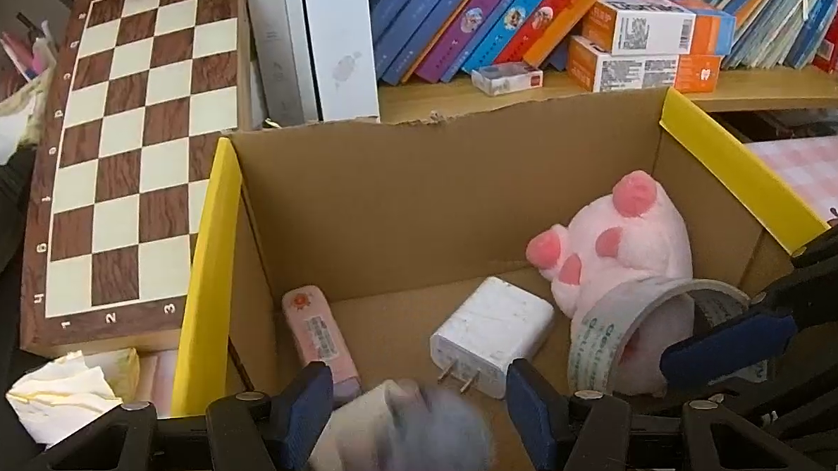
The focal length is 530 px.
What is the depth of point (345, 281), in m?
0.294
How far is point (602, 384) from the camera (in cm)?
18.9
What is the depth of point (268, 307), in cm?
26.7
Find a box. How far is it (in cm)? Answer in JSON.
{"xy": [641, 27], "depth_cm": 38.5}
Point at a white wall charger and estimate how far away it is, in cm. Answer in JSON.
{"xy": [500, 323], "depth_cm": 25.3}
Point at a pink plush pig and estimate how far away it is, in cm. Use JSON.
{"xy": [630, 233], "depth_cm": 23.3}
